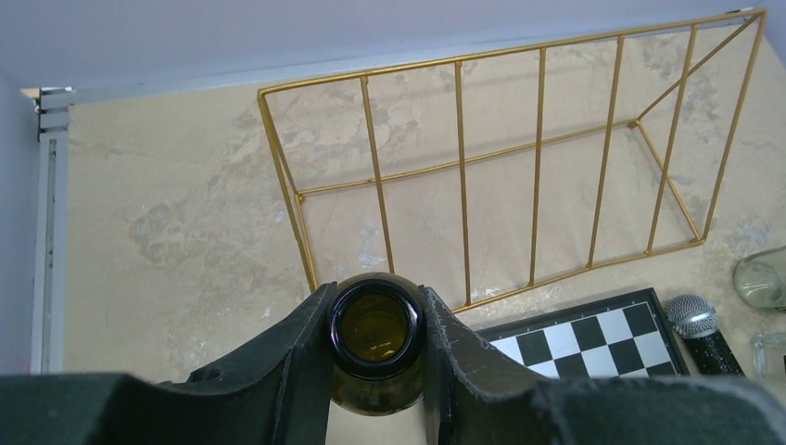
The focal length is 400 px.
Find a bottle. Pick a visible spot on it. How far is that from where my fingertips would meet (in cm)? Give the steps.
Where the fingertips would meet: at (377, 291), depth ≈ 14.8 cm
Bottle: at (760, 271), depth ≈ 52.5 cm
Forward = object depth − fingertip depth = 52.5 − 14.8 = 37.7 cm
Right of the fingertips ≈ 49.0 cm
Down from the fingertips ≈ 3.6 cm
Total distance = √(forward² + right² + down²) = √(37.7² + 49.0² + 3.6²) = 61.9 cm
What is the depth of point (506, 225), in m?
0.525
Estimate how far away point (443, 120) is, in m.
0.567
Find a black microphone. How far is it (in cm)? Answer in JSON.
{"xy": [691, 315], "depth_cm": 46.3}
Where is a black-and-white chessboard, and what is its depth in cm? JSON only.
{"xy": [604, 338], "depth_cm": 46.9}
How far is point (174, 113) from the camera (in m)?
0.531
